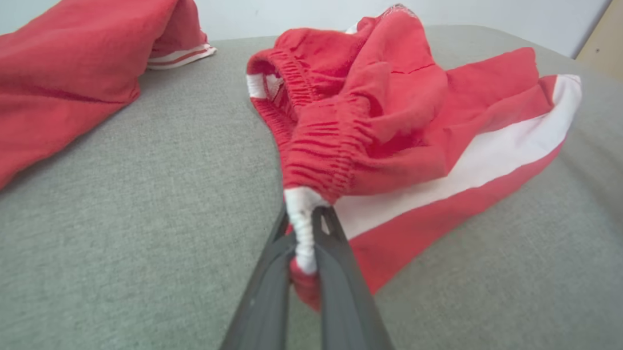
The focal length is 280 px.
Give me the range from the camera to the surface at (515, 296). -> It's 14.5 cm away.
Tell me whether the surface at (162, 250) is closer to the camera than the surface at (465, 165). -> Yes.
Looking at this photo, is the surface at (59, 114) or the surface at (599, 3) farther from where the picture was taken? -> The farther one is the surface at (599, 3).
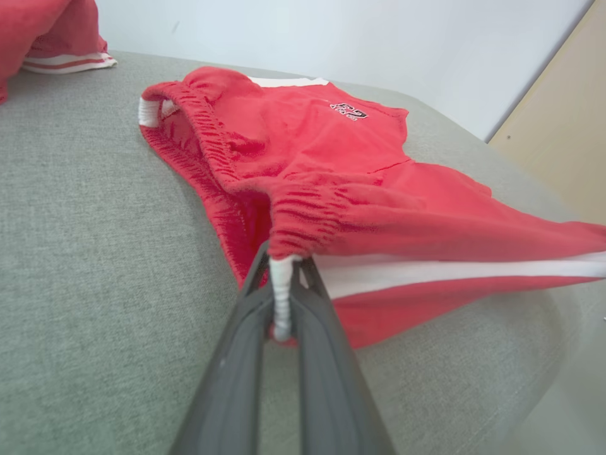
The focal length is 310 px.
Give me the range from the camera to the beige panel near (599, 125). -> It's 104.5 cm away.
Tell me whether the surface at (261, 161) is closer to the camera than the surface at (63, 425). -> No.
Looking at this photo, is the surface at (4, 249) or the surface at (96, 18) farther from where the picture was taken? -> The farther one is the surface at (96, 18).
